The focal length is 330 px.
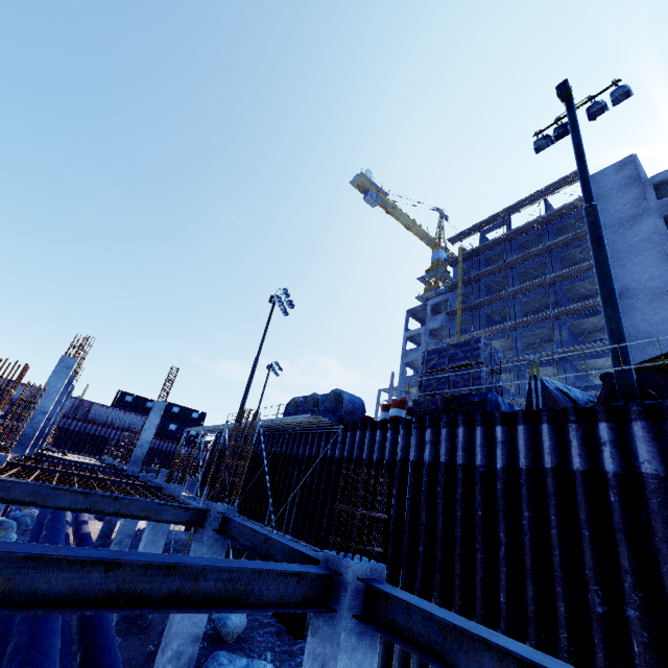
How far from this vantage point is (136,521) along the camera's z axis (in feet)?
48.7

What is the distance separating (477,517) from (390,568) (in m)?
2.85

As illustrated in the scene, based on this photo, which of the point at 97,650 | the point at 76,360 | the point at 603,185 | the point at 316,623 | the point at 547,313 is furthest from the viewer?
the point at 603,185

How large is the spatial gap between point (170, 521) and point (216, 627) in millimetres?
4830

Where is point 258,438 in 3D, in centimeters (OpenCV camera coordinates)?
(-398, 552, 1758)

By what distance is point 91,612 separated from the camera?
267 centimetres

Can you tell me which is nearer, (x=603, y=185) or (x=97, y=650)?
(x=97, y=650)

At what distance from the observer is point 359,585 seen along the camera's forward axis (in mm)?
4023

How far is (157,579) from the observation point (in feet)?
10.2

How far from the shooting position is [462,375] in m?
10.3

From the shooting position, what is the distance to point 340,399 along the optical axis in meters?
15.3

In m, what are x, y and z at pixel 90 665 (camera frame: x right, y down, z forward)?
(-4.55, 6.19, 6.23)

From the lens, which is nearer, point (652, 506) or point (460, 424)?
point (652, 506)

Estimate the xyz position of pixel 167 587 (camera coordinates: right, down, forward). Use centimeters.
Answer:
(-156, 237, 313)

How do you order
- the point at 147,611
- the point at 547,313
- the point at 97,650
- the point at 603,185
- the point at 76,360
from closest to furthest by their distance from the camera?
the point at 147,611 < the point at 97,650 < the point at 76,360 < the point at 547,313 < the point at 603,185

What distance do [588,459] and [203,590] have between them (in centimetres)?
682

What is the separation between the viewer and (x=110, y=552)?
2977 millimetres

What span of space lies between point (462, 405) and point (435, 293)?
5698 centimetres

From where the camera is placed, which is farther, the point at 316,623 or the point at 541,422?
the point at 541,422

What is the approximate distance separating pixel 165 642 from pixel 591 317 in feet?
117

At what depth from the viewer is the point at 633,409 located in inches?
237

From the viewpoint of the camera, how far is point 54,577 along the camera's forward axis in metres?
2.70

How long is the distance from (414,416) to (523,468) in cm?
412
